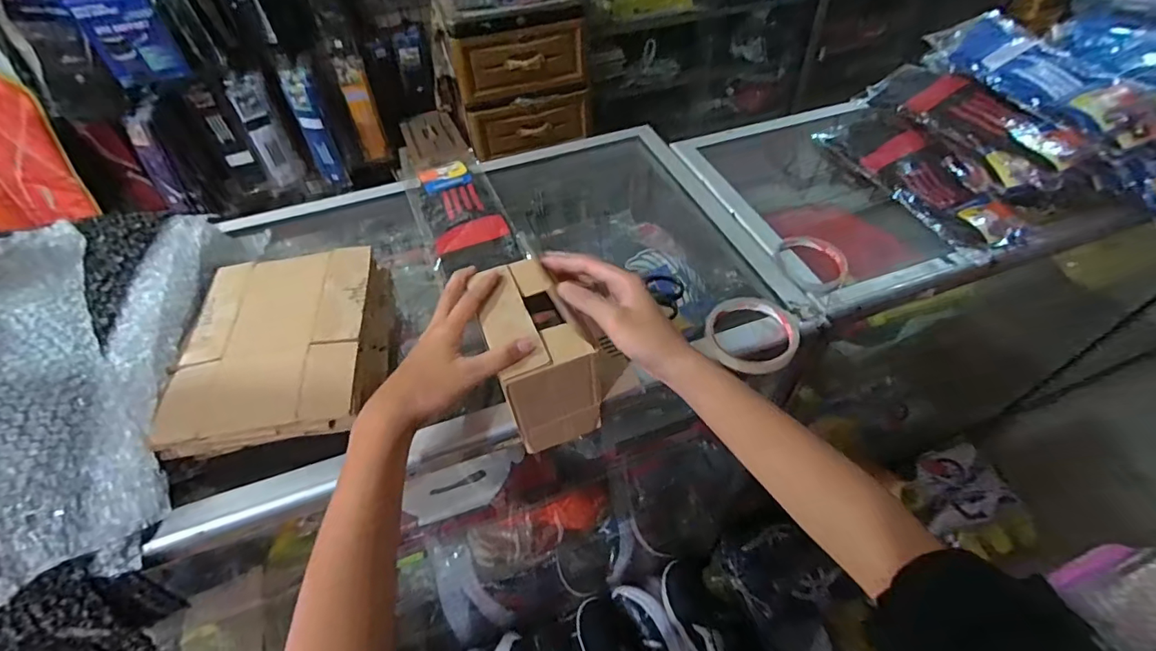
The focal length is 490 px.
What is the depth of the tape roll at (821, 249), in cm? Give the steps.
Edge pixels: (777, 263), (848, 263)
Physical size ~ 8.5 cm
Apparent size = 848 - 777 = 71 px
Distance = focal length * physical size / apparent size = 490 * 8.5 / 71 = 58.7 cm
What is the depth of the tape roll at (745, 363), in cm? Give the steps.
Edge pixels: (704, 335), (800, 335)
Physical size ~ 9.6 cm
Apparent size = 800 - 704 = 96 px
Distance = focal length * physical size / apparent size = 490 * 9.6 / 96 = 49.0 cm
